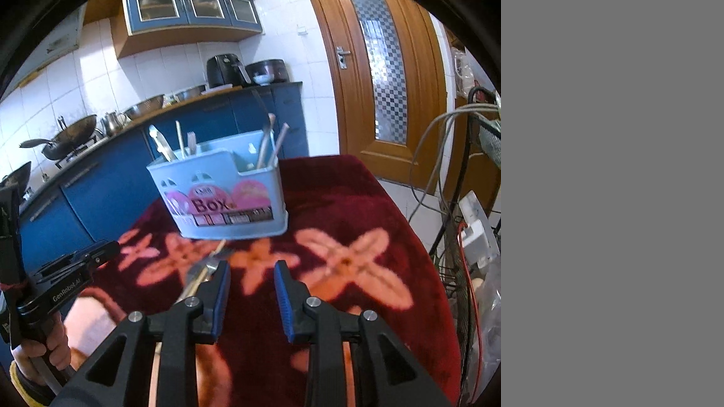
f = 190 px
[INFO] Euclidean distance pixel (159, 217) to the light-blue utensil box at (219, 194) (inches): 9.3
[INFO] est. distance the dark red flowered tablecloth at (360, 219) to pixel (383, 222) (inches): 1.6
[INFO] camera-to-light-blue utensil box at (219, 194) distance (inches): 9.9
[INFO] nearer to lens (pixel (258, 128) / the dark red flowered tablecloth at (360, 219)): dark red flowered tablecloth at (360, 219)
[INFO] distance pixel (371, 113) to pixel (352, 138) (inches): 10.7
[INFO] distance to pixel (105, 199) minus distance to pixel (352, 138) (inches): -28.1
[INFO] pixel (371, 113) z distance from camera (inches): 41.1
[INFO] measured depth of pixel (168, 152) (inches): 11.5
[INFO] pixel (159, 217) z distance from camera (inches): 16.3
